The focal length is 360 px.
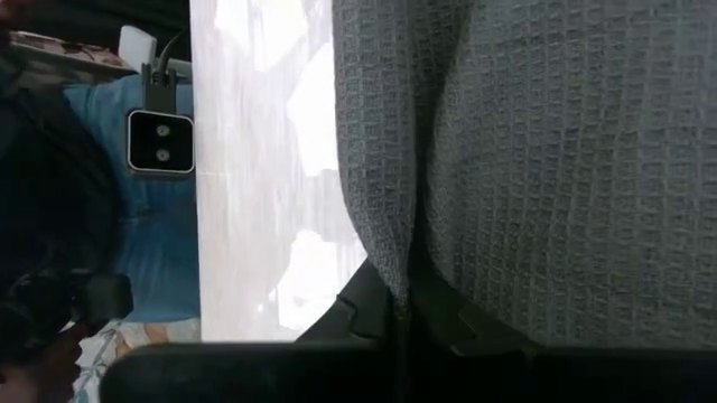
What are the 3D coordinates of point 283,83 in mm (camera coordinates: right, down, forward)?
(-38, -62, 187)

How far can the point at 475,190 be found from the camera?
0.331 feet

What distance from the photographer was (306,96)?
0.566 feet

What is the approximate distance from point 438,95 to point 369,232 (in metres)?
0.04

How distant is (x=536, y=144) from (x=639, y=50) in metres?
0.03

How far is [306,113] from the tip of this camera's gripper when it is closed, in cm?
9.5

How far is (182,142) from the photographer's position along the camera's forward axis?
0.886 ft

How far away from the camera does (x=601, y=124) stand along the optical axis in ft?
0.28

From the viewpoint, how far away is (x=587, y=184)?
86 millimetres

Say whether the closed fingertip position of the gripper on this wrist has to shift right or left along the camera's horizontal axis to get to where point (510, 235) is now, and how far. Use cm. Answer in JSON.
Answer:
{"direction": "right", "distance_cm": 3.0}

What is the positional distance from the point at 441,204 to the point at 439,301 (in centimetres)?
3.7

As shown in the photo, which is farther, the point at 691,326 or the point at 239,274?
the point at 239,274

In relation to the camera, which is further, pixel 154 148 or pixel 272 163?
pixel 154 148

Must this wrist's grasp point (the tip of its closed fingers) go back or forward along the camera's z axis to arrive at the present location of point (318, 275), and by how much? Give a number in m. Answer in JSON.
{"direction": "forward", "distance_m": 0.056}

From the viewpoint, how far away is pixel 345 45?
0.10 m

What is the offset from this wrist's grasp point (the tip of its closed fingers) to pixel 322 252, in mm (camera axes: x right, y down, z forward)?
(-27, 4, 55)

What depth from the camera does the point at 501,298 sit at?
9.9cm

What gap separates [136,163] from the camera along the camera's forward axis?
252 mm

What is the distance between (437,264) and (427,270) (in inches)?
0.57

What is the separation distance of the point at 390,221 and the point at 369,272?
0.047ft

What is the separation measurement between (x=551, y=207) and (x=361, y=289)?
0.05 m

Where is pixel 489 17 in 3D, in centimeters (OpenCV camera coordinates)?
(3.5, -5.0, 9.7)

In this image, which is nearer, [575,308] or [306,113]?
[575,308]

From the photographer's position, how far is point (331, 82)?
0.16 m

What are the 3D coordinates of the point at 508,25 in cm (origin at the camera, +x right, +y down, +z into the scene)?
(3.9, -4.7, 9.4)

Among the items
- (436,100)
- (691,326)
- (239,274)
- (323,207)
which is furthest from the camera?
(239,274)

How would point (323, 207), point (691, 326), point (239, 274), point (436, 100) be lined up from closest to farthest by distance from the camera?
point (691, 326) → point (436, 100) → point (323, 207) → point (239, 274)
